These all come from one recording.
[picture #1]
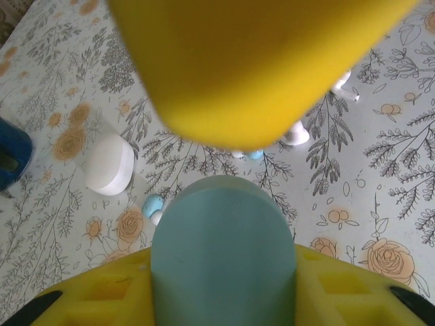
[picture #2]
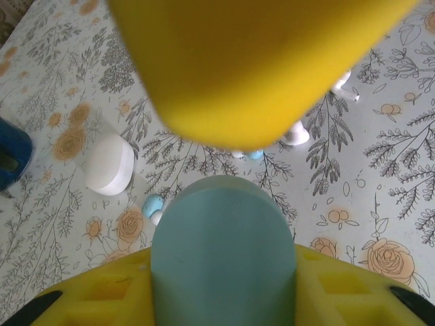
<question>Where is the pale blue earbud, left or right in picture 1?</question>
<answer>left</answer>
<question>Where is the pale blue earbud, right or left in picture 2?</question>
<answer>left</answer>
